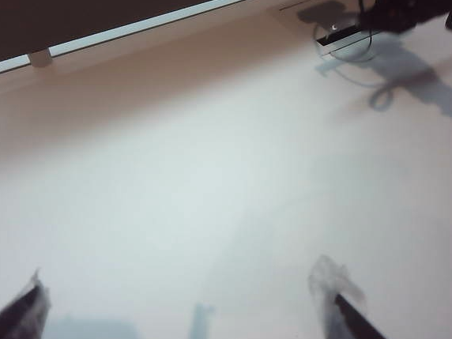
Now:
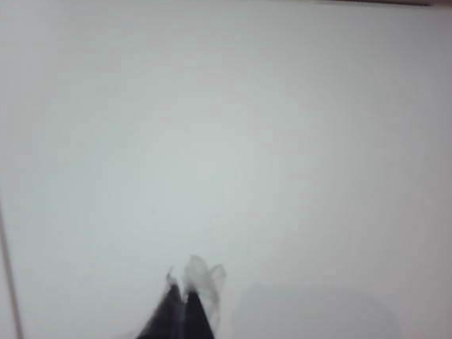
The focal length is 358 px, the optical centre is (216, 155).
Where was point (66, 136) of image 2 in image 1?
out of view
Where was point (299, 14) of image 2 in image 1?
[303, 101]
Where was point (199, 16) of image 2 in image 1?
[169, 176]
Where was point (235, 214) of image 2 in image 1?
out of view
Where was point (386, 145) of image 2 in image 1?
out of view
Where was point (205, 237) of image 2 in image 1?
out of view
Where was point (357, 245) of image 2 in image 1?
out of view
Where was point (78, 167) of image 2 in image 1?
out of view
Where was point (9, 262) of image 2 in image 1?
out of view
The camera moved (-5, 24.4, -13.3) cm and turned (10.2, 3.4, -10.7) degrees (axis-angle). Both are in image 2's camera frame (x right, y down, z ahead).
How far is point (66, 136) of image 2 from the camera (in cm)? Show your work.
Match in image 1: out of view, so can't triangulate
Estimated depth ≈ 25.4 cm
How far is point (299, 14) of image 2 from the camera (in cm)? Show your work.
Match in image 1: (303, 101)
Lens distortion: small
Without the rotation = (303, 101) rotated by (-10.2, -3.4, 10.7) degrees = (283, 180)
Parallax in y = 180 − 14 = 166 px
Pixels from centre = 180 − 155 = 25 px
Depth = (focal length × move down − pixels from centre × move ahead) ÷ parallax = (358 × 24.4 − 25 × (-13.3)) ÷ 166 = (8735.2 − (-332.5)) ÷ 166 = 9067.7 ÷ 166 = 54.6 cm
